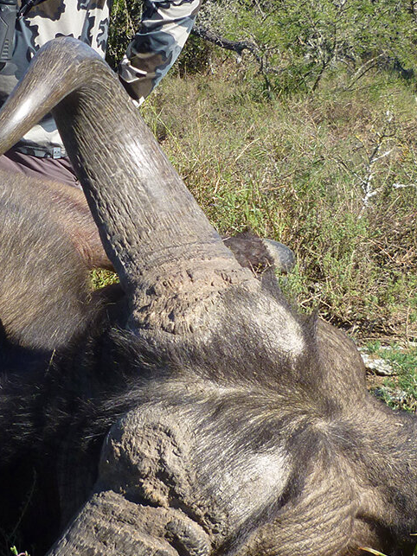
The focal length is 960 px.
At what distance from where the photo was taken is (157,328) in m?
2.34

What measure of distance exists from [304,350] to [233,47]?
6701 mm

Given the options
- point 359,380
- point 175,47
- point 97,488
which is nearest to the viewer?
point 97,488

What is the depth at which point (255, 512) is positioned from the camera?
2235 mm

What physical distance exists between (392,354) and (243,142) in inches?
122

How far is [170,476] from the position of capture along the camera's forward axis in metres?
2.15

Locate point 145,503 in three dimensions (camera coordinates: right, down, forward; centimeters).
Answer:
(-14, 50, 215)

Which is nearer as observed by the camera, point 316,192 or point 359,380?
point 359,380

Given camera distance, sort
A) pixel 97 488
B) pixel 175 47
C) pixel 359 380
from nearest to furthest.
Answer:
pixel 97 488 → pixel 359 380 → pixel 175 47

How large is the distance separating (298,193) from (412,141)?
7.59 feet

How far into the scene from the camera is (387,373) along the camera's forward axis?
3828mm

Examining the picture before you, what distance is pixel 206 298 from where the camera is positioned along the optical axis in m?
2.36

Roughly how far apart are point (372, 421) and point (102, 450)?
28.9 inches

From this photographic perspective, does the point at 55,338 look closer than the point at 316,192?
Yes

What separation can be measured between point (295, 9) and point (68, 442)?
30.1ft

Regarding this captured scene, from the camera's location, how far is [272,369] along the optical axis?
235 cm

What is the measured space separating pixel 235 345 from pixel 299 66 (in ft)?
27.6

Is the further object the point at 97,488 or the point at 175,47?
the point at 175,47

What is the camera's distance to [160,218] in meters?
2.47

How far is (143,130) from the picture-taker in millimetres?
2558

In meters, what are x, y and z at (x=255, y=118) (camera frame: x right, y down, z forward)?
(0.39, -1.35, 8.07)

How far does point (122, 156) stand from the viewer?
2504 mm

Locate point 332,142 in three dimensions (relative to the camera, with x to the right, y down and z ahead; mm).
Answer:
(895, -990, 6984)
